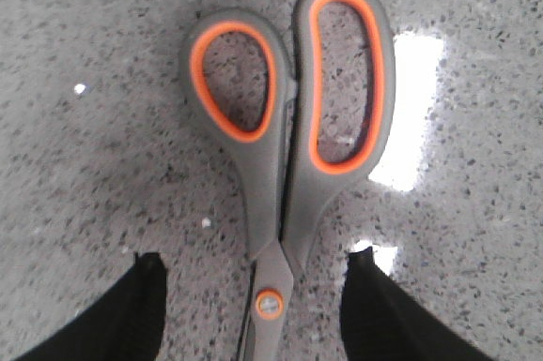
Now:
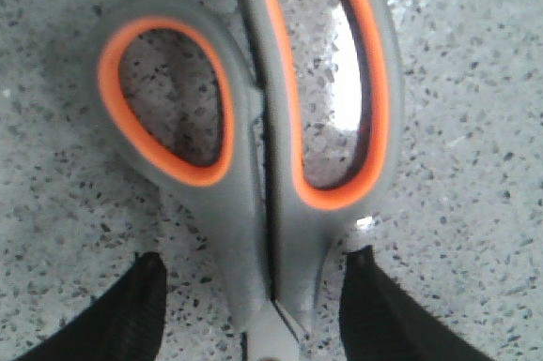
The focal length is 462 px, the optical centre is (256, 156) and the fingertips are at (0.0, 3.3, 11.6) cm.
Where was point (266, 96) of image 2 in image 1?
[299, 88]
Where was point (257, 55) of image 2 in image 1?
[298, 60]
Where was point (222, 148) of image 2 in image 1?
[262, 121]
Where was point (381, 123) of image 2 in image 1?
[376, 120]
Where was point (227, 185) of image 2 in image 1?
[261, 145]
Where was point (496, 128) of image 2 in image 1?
[463, 139]
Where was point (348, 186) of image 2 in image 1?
[346, 162]
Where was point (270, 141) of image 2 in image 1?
[297, 122]
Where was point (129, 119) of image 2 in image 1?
[204, 88]
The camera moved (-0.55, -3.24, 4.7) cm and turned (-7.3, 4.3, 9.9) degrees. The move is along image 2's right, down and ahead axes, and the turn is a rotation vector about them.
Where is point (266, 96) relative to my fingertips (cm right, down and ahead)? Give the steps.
Same point in image 1: (299, 88)
Lens distortion: small
Without the rotation = (299, 88) rotated by (7.3, -4.3, -9.9) degrees = (247, 23)
Parallax in y = 23 - 96 = -73 px
Pixels from centre = 23 - 156 = -133 px
Depth = (focal length * move down - pixels from centre * move ahead) / parallax = (462 * (-3.24) - (-133) * 4.7) / (-73) = (-1496.88 - (-625.1)) / (-73) = -871.78 / (-73) = 11.9 cm
Right of the camera = (x - centre x) * depth / focal length = (266 - 256) * 11.9 / 462 = 0.3 cm
Down from the camera = (y - centre y) * depth / focal length = (96 - 156) * 11.9 / 462 = -1.5 cm
From the fingertips = (right, down, depth) - fingertips = (0.3, -1.5, 11.9) - (0.0, 3.3, 11.6) = (0.3, -4.8, 0.3) cm
If I closed now, would that point be between the fingertips? no
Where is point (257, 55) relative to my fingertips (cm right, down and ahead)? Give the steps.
Same point in image 1: (298, 60)
Lens distortion: small
Without the rotation = (298, 60) rotated by (7.3, -4.3, -9.9) degrees = (241, -6)
Parallax in y = -6 - 55 = -61 px
Pixels from centre = -6 - 156 = -162 px
Depth = (focal length * move down - pixels from centre * move ahead) / parallax = (462 * (-3.24) - (-162) * 4.7) / (-61) = (-1496.88 - (-761.4)) / (-61) = -735.48 / (-61) = 12.1 cm
Right of the camera = (x - centre x) * depth / focal length = (257 - 256) * 12.1 / 462 = 0.0 cm
Down from the camera = (y - centre y) * depth / focal length = (55 - 156) * 12.1 / 462 = -2.6 cm
From the fingertips = (right, down, depth) - fingertips = (0.0, -2.6, 12.1) - (0.0, 3.3, 11.6) = (0.0, -5.9, 0.5) cm
If I closed now, would that point be between the fingertips? no
